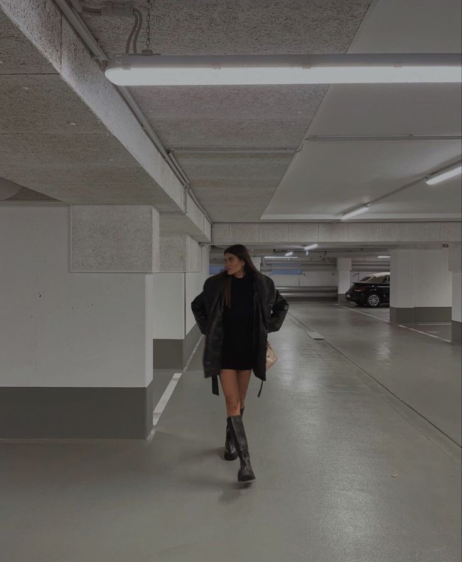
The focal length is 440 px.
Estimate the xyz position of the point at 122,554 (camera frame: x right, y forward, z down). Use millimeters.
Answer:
(-562, 2266, 1420)

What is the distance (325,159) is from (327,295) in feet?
74.2

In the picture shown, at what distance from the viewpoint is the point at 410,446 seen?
375 centimetres

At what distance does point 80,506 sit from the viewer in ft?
8.97

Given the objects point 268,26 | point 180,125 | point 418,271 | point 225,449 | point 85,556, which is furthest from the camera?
point 418,271

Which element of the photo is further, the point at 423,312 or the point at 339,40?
the point at 423,312

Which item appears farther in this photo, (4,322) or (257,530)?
(4,322)

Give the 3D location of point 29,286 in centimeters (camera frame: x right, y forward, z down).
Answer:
(-178, 386, 5)

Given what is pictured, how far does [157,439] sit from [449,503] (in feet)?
7.62

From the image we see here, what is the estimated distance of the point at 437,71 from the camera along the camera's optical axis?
1.37m

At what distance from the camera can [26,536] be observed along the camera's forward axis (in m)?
2.41

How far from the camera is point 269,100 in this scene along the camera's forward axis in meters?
2.39

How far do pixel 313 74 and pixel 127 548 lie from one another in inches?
95.3

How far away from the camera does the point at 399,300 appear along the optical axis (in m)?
13.8

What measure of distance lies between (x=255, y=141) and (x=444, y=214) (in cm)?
705

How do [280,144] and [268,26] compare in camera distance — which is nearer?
[268,26]

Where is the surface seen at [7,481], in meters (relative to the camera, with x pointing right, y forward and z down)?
(-1.56, 3.04, 1.40)

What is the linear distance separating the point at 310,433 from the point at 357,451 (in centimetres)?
52

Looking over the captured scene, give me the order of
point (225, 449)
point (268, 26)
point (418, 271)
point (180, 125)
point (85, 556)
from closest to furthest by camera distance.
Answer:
point (268, 26)
point (85, 556)
point (180, 125)
point (225, 449)
point (418, 271)

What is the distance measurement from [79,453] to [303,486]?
1.81 metres

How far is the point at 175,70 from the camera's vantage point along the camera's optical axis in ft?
4.63

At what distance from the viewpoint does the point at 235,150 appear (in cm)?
342

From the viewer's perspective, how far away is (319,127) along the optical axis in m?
3.51
